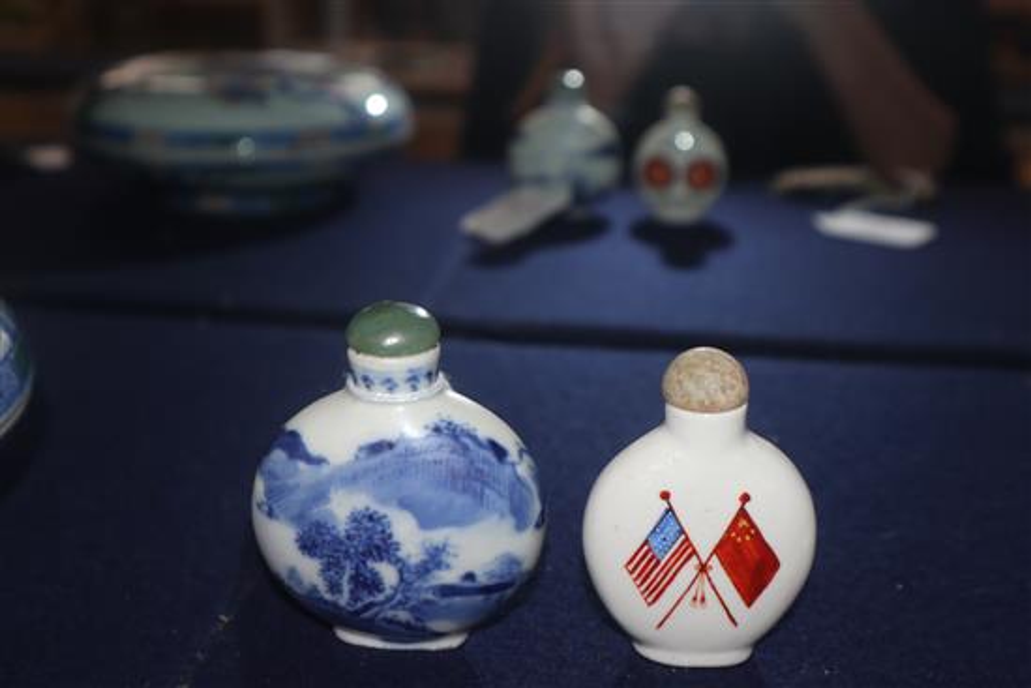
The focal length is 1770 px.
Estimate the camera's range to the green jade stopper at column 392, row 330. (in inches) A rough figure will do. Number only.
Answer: 14
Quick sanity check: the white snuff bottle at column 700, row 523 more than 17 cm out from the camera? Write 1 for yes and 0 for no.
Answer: 1
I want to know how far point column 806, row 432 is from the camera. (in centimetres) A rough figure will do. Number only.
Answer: 49
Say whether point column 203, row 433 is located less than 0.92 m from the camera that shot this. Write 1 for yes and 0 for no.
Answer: 1
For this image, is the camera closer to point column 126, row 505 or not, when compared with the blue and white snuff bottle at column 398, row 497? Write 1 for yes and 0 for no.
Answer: 0
